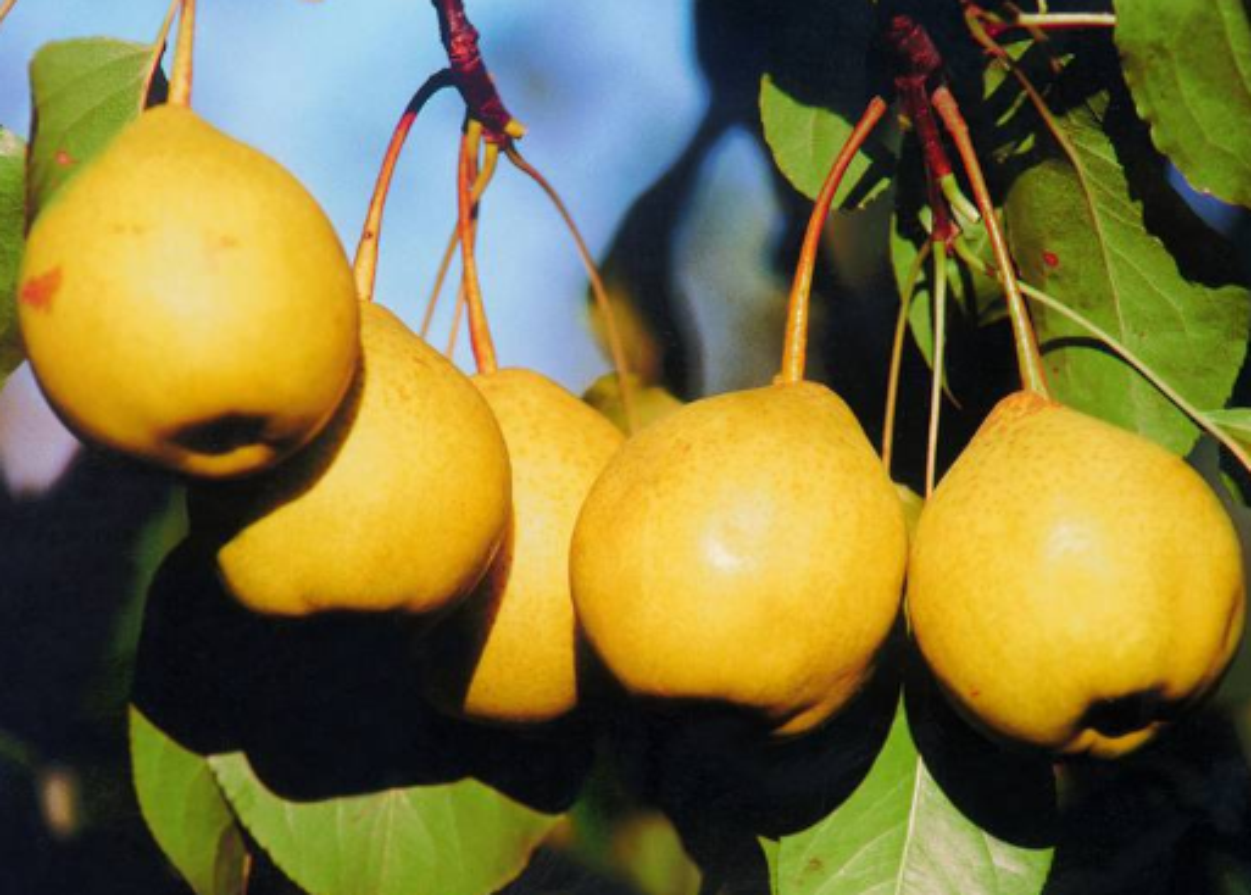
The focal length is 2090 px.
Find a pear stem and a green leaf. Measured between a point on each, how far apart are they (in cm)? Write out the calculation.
Pear stem: pixel (996, 245), depth ≈ 37.1 cm
Green leaf: pixel (81, 106), depth ≈ 35.3 cm
Gap across the image ≈ 15.9 cm
Depth gap = 37.1 − 35.3 = 1.8 cm
Straight-line distance = √(gap across the image² + depth gap²) = √(15.9² + 1.8²) = 16.0 cm
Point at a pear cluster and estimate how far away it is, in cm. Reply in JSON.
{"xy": [596, 508], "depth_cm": 34.3}
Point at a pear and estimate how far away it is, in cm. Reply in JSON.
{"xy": [188, 301], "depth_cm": 30.3}
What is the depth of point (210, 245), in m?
0.307
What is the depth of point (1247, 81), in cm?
37.3
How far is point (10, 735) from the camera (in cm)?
45.0
